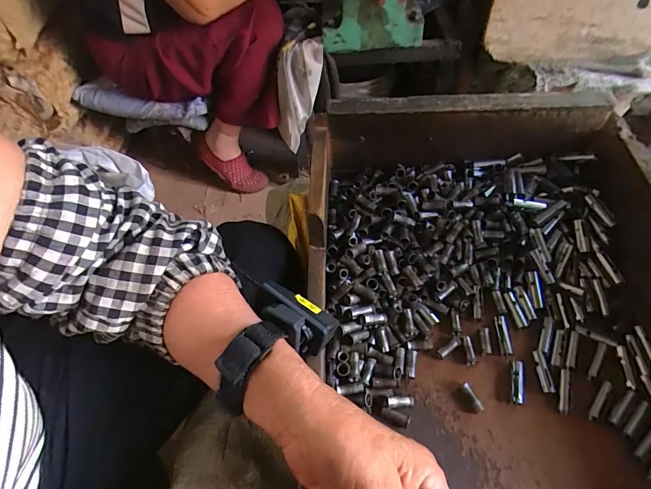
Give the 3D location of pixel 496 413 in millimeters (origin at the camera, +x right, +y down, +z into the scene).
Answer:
(150, 148, 325)

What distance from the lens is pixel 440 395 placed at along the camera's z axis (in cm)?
33.6

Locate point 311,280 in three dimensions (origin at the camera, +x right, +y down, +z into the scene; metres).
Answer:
(-0.013, 0.035, 0.352)

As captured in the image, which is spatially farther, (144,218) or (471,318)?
(471,318)

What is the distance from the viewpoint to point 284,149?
1284 mm

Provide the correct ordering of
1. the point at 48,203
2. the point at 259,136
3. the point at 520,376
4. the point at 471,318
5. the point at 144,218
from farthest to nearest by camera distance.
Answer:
the point at 259,136 > the point at 471,318 > the point at 520,376 > the point at 144,218 > the point at 48,203

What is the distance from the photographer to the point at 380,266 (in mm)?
366

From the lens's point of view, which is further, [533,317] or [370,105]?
[370,105]

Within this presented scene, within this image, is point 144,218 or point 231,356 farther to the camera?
point 144,218

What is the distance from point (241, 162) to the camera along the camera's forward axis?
3.575 ft

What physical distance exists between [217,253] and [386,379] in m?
0.189

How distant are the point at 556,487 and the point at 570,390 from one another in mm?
78

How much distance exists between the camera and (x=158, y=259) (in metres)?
0.283

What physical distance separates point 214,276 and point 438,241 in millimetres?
232

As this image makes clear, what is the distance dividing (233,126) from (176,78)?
19.5 cm

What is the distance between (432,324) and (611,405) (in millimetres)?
158

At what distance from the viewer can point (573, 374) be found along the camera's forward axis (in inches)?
13.05

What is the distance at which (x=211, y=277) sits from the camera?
0.978 feet

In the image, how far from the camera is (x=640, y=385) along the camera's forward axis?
1.063ft

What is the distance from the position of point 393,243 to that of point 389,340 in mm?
98

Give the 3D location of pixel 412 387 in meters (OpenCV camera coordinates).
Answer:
(0.080, 0.131, 0.339)

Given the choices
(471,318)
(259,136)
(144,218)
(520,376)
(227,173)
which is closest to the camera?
(144,218)

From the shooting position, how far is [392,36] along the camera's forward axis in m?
0.772
